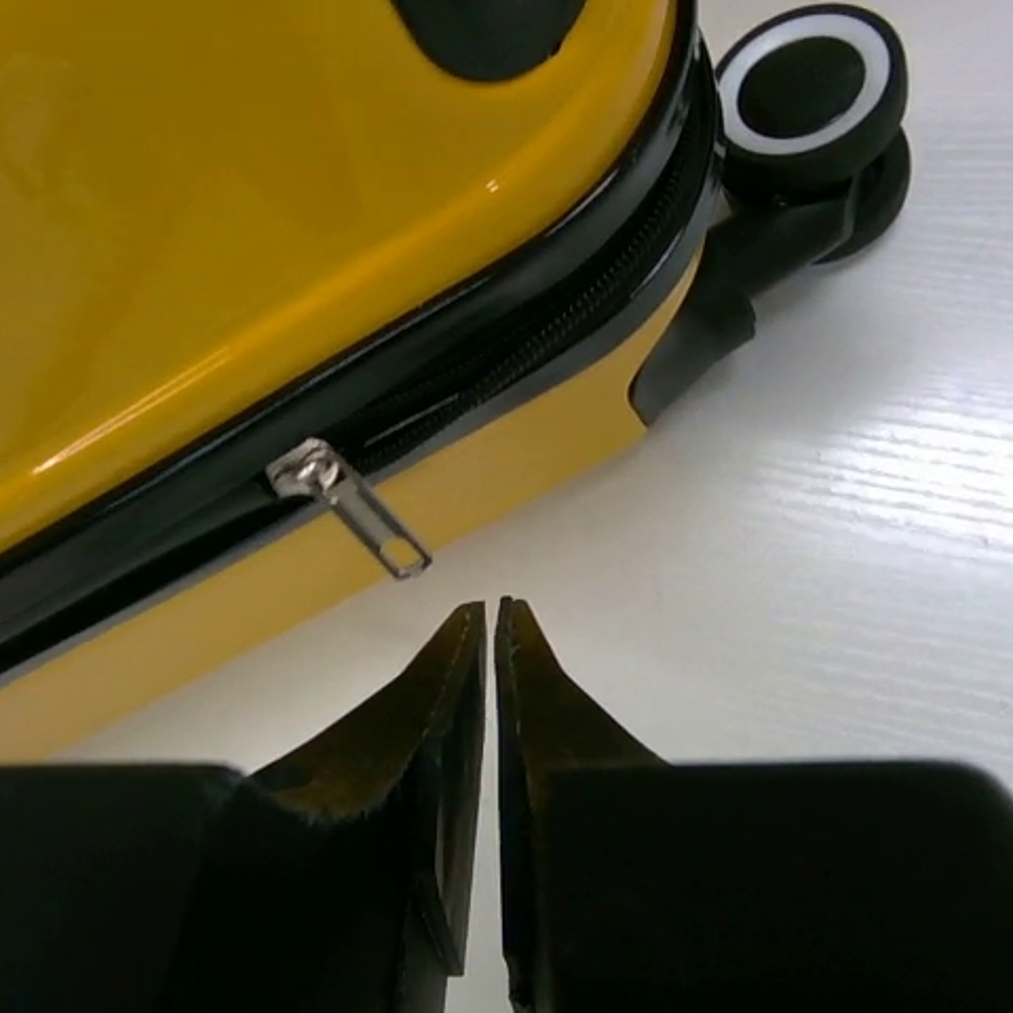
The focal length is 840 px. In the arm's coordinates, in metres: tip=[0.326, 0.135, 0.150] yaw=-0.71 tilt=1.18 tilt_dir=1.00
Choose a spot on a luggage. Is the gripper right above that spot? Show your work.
Luggage: at (237, 307)
Where the gripper would land: (636, 674)
Error right in the picture ≈ -0.032 m
Error up in the picture ≈ 0.051 m
Picture right, in the arm's axes = (cos(yaw), sin(yaw)) = (cos(-0.71), sin(-0.71)) = (0.758, -0.652)
Picture up, in the arm's axes = (-sin(yaw), cos(yaw)) = (0.652, 0.758)
Move = error right × picture right + error up × picture up = -0.032 × (0.758, -0.652) + 0.051 × (0.652, 0.758) = (0.009, 0.060) m
Target = tip + move = (0.326, 0.135) + (0.009, 0.060) = (0.335, 0.195) m
Distance to move = √(0.009² + 0.060²) = 0.061 m
Lined up (within 0.02 m)? 0.061 ≥ 0.02, so no
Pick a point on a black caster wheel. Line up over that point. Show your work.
Black caster wheel: at (815, 83)
Where the gripper would land: (636, 674)
Error right in the picture ≈ 0.071 m
Error up in the picture ≈ 0.151 m
Picture right, in the arm's axes = (cos(yaw), sin(yaw)) = (cos(-0.71), sin(-0.71)) = (0.758, -0.652)
Picture up, in the arm's axes = (-sin(yaw), cos(yaw)) = (0.652, 0.758)
Move = error right × picture right + error up × picture up = 0.071 × (0.758, -0.652) + 0.151 × (0.652, 0.758) = (0.152, 0.068) m
Target = tip + move = (0.326, 0.135) + (0.152, 0.068) = (0.478, 0.203) m
Distance to move = √(0.152² + 0.068²) = 0.167 m
Lined up before moving (within 0.02 m)? 0.167 ≥ 0.02, so no
